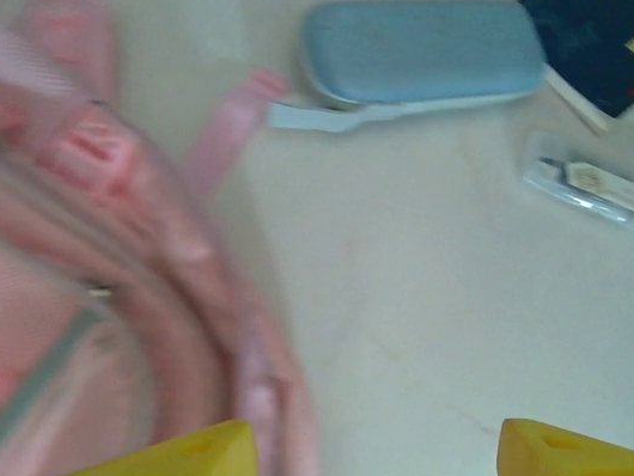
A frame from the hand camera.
<question>Would the blue book located at (614, 37) be on the left or right hand side of a person facing the camera head-on?</question>
<answer>Left</answer>
<question>Which way, right or left, should the blue book located at (614, 37) be pushed, as seen from the camera, to bring it to the middle of the picture?</question>
<answer>Left</answer>
<question>Compared with the right side of the image, does the left side show less or more of the pink backpack located at (130, 341)?</question>
<answer>More</answer>
<question>Would swinging the camera right bring the pink backpack located at (130, 341) closer to the middle of the image?</question>
<answer>No</answer>
